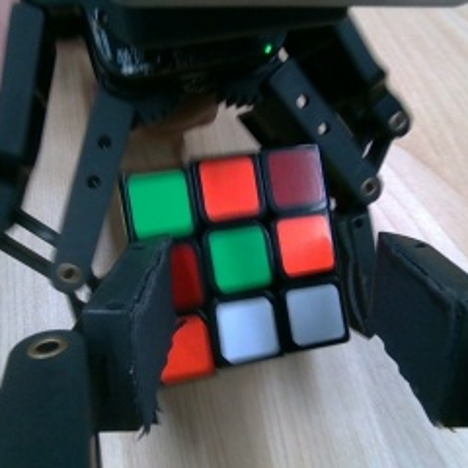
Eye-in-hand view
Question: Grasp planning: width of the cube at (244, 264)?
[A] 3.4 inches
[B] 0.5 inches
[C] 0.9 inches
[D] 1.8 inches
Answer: [B]

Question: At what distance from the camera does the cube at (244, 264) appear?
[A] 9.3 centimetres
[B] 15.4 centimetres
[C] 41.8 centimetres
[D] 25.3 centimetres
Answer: [A]

